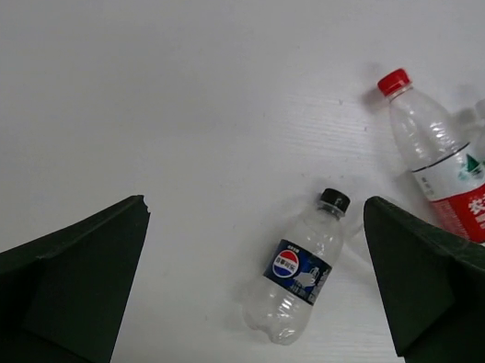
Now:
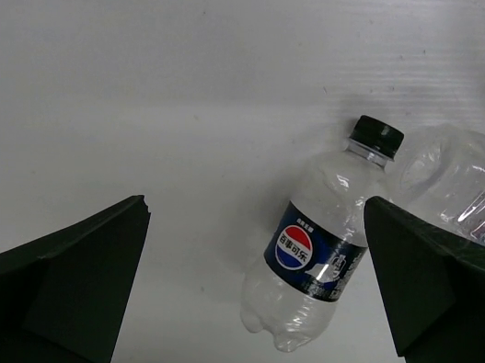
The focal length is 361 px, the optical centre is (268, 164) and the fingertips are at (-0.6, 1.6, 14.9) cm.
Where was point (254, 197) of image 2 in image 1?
[252, 243]
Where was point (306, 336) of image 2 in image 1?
[294, 331]
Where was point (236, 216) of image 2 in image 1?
[240, 255]
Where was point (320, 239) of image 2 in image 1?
[304, 256]
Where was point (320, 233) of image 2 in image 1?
[304, 252]
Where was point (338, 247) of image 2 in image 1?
[315, 262]
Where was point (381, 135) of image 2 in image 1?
[337, 200]
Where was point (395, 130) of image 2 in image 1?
[345, 197]
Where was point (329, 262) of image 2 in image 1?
[309, 271]
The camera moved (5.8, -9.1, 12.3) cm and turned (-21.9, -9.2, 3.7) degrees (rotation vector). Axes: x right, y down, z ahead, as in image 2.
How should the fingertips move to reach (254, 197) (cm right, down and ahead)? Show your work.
Same point in image 1: (252, 243)
Lens distortion: small
With the camera's turn undone = (252, 243) rotated by (21.9, 9.2, -3.7) degrees = (311, 102)
Parallax in y = 102 - 197 = -95 px
Pixels from centre = 102 - 164 = -62 px
Depth = (focal length × move down - pixels from centre × move ahead) / parallax = (361 × (-9.1) - (-62) × 12.3) / (-95) = (-3285.1 - (-762.6)) / (-95) = -2522.5 / (-95) = 26.6 cm
Right of the camera = (x - centre x) × depth / focal length = (254 - 268) × 26.6 / 361 = -1.0 cm
Down from the camera = (y - centre y) × depth / focal length = (197 - 164) × 26.6 / 361 = 2.4 cm
From the fingertips = (right, down, depth) - fingertips = (-1.0, 2.4, 26.6) - (-0.6, 1.6, 14.9) = (-0.4, 0.8, 11.7) cm
Between the fingers? no
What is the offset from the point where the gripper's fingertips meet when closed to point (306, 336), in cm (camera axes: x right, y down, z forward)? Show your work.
Same point in image 1: (294, 331)
Lens distortion: small
With the camera's turn undone = (294, 331) rotated by (21.9, 9.2, -3.7) degrees = (355, 181)
Parallax in y = 181 - 336 = -155 px
Pixels from centre = 181 - 164 = 17 px
Depth = (focal length × move down - pixels from centre × move ahead) / parallax = (361 × (-9.1) - 17 × 12.3) / (-155) = (-3285.1 - 209.1) / (-155) = -3494.2 / (-155) = 22.5 cm
Right of the camera = (x - centre x) × depth / focal length = (306 - 268) × 22.5 / 361 = 2.4 cm
Down from the camera = (y - centre y) × depth / focal length = (336 - 164) × 22.5 / 361 = 10.7 cm
From the fingertips = (right, down, depth) - fingertips = (2.4, 10.7, 22.5) - (-0.6, 1.6, 14.9) = (3.0, 9.1, 7.6) cm
Between the fingers? no
